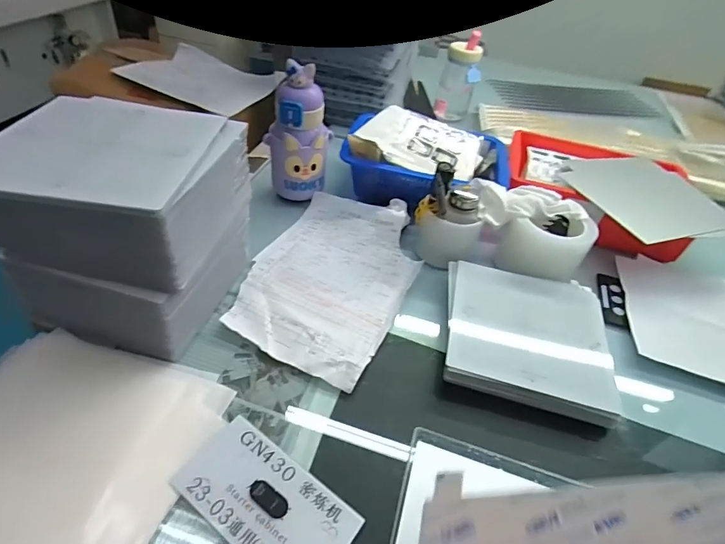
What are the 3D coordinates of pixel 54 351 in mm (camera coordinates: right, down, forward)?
(-328, 85, 434)

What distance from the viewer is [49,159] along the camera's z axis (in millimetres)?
348

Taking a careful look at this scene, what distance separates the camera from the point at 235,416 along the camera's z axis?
16.09 inches

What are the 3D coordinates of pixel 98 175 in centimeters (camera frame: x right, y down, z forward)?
(-22.3, -8.1, 34.6)

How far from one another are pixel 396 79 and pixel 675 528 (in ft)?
2.984

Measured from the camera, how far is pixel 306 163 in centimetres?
63.2

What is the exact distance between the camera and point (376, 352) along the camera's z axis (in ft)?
1.575

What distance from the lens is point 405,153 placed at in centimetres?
67.7

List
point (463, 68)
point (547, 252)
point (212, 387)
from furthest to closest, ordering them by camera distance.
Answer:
point (463, 68), point (547, 252), point (212, 387)

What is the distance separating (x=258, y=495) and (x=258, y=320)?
0.196 m

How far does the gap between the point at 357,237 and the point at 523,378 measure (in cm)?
29.5

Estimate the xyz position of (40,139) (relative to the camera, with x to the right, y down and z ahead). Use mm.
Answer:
(-290, -120, 367)

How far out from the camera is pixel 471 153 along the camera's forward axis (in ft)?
2.342

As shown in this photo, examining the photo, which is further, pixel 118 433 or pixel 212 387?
pixel 212 387

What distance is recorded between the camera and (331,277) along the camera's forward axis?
57.0 centimetres

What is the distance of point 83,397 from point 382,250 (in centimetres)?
39.2

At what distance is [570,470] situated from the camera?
1.371ft

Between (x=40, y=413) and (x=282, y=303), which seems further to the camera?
(x=282, y=303)

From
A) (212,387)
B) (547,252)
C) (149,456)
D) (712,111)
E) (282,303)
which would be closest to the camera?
(149,456)

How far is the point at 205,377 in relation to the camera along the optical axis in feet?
1.409

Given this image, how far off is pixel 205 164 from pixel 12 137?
16.7cm

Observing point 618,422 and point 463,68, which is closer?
point 618,422

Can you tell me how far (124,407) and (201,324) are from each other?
115mm
